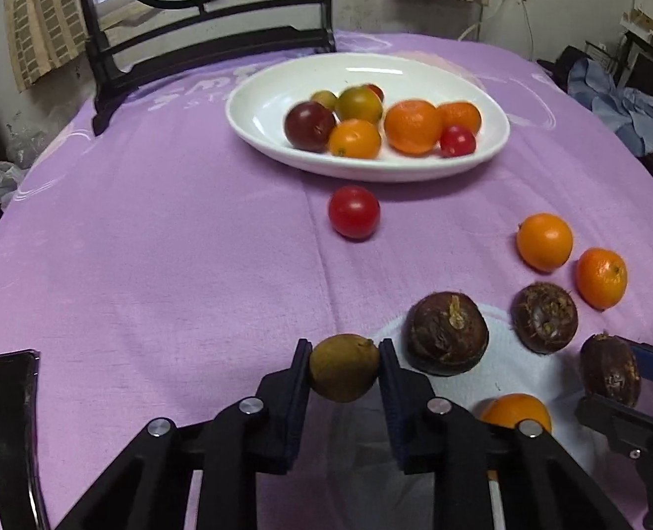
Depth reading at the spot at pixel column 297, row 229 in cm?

18.6cm.

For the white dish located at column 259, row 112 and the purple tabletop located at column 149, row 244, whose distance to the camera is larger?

The white dish.

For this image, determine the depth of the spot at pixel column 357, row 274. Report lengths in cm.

16.7cm.

